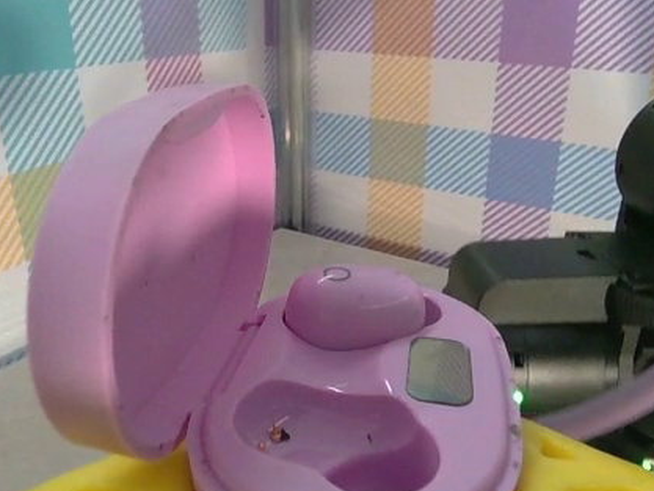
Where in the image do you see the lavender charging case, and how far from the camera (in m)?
[361,455], 0.070 m

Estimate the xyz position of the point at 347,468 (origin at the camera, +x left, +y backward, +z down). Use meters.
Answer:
(-0.002, -0.068, 0.025)

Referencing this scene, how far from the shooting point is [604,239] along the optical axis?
239 mm

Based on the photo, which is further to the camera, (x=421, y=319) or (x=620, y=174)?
(x=620, y=174)

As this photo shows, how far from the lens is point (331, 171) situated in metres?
0.93

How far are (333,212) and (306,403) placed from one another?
876 millimetres

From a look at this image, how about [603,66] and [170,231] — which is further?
[603,66]

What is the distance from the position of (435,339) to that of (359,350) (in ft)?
0.04

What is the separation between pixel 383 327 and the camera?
87 mm

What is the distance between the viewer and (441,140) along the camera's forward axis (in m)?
0.82

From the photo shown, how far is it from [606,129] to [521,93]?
0.357ft

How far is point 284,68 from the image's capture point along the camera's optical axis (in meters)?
0.88

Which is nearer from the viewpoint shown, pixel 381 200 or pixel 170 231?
pixel 170 231

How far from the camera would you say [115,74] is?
2.137 ft

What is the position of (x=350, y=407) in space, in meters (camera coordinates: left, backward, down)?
(-0.003, -0.076, 0.020)

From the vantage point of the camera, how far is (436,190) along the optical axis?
2.775 feet

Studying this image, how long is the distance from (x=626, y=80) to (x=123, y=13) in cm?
55.5

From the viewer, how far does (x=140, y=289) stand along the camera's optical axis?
7.8cm
